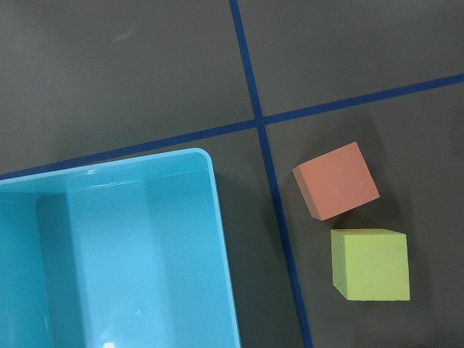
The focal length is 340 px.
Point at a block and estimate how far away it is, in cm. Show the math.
Location: (370, 257)
Edge pixels: (332, 264), (407, 264)
Size in pixels = 407 - 332 = 75 px
Real size ≈ 7.8 cm
Depth = focal length · real size / size in pixels = 340 · 7.8 / 75 = 35.4 cm
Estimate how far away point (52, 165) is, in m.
0.421
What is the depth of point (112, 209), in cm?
41.0
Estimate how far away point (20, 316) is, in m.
0.369
